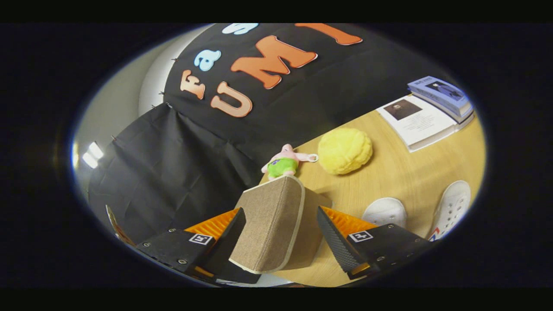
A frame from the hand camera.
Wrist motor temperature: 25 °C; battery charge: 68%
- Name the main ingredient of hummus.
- Chickpeas
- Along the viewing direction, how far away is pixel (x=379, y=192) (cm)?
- The camera sees pixel (x=379, y=192) at a depth of 24.1 centimeters.
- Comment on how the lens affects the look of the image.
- The wide fisheye lens gives a curved, distorted view surrounded by a black border.
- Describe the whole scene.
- A gripper with black and orange fingers is at a brown fabric-like box on a wooden surface. Nearby are a fluffy yellow object, a small pink and green toy, white shoes and some books or booklets. Behind them is a black cloth with large orange and light blue letters on it.
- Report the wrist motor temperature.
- The wrist motor temperature is 25 °C.
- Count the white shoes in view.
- There are two white shoes.
